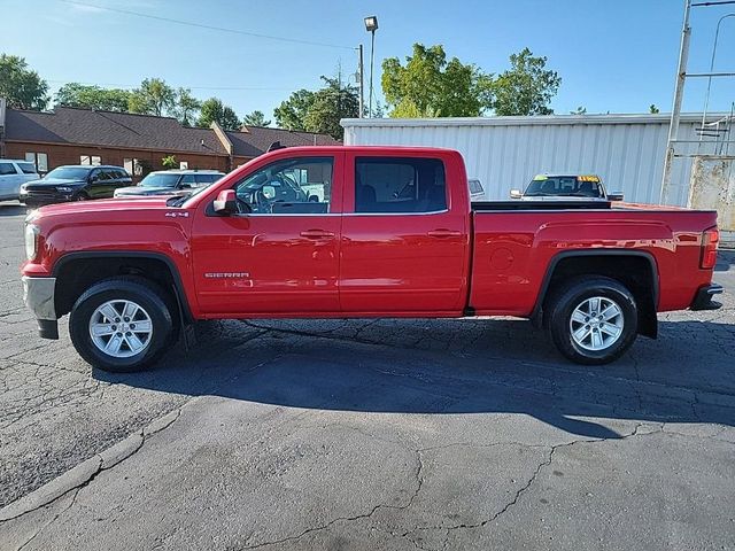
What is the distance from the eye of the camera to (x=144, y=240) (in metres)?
4.40

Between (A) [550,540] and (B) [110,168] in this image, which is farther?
(B) [110,168]

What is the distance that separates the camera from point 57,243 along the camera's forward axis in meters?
4.35

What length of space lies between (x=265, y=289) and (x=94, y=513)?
2263 millimetres

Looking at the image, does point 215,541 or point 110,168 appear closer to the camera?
point 215,541

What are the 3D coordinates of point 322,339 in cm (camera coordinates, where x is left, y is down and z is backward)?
(50, 70, -569)

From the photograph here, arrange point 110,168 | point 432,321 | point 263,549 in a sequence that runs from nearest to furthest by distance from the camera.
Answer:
1. point 263,549
2. point 432,321
3. point 110,168

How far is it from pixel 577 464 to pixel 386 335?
2889 mm

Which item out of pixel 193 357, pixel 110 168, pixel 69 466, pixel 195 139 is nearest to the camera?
pixel 69 466

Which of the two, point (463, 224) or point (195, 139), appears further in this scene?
point (195, 139)

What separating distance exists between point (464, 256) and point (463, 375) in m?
1.06

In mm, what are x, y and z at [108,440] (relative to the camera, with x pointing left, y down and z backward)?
(1701, 1083, -3414)

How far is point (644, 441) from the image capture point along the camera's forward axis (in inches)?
138

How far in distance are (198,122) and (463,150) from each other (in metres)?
70.1

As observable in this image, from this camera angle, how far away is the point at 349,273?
461cm

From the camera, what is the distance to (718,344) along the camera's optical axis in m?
5.61

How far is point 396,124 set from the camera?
17156 mm

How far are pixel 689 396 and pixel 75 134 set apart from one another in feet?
134

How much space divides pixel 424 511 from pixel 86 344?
10.9 ft

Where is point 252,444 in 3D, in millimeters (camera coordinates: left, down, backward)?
(754, 1106, -3395)

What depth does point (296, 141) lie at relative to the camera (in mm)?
46906

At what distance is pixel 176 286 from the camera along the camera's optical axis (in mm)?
4535

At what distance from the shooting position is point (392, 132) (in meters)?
17.2
